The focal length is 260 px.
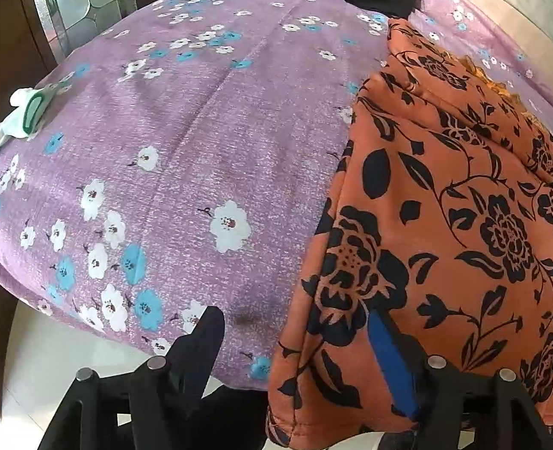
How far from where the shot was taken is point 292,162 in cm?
16.0

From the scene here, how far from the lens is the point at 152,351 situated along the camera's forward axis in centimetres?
13.2

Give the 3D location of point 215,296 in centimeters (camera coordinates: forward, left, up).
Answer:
(13.3, 3.3, -3.8)

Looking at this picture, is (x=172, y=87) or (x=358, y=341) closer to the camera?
(x=358, y=341)

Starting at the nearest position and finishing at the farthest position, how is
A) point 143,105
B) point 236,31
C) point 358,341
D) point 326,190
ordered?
point 358,341
point 326,190
point 143,105
point 236,31

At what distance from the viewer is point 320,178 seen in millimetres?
157

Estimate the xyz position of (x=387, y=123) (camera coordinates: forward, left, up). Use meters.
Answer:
(0.158, -0.074, 0.071)

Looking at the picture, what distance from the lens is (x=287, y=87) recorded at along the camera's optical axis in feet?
0.628

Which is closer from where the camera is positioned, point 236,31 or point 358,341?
point 358,341

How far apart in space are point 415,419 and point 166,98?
0.243 m

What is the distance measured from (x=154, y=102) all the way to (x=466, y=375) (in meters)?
0.250

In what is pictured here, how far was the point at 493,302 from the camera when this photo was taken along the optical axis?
0.385ft

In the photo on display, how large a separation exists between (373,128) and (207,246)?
0.124 m

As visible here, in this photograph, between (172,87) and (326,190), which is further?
(172,87)

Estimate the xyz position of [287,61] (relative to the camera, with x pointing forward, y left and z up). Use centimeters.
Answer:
(21.0, -0.7, 15.3)

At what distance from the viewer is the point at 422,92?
194 mm

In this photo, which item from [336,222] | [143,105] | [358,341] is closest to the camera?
[358,341]

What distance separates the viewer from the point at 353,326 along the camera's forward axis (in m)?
0.107

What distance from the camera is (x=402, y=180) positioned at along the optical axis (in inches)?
5.53

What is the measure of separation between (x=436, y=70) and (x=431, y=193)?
191 mm

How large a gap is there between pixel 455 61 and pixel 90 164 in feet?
1.462

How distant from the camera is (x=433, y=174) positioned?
0.147m

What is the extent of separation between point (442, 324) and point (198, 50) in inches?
11.92
